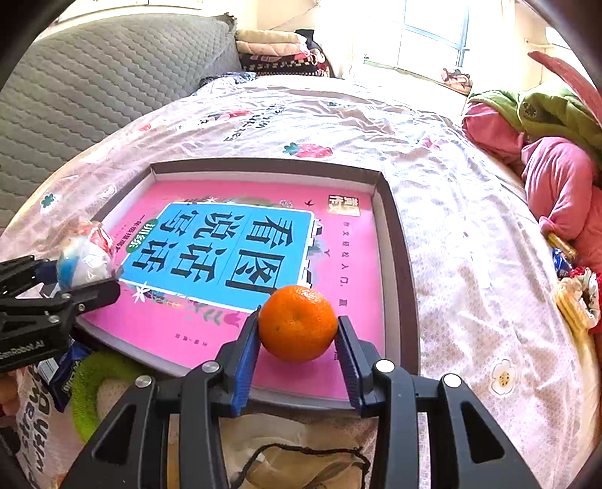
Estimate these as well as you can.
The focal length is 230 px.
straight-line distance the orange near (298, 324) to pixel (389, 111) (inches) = 27.2
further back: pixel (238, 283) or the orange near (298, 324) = pixel (238, 283)
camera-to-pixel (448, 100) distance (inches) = 67.5
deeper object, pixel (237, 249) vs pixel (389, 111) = pixel (389, 111)
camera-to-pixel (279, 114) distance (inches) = 17.0
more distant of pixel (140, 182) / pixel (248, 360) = pixel (140, 182)
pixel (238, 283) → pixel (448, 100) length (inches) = 118.1
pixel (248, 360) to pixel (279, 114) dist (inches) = 19.9
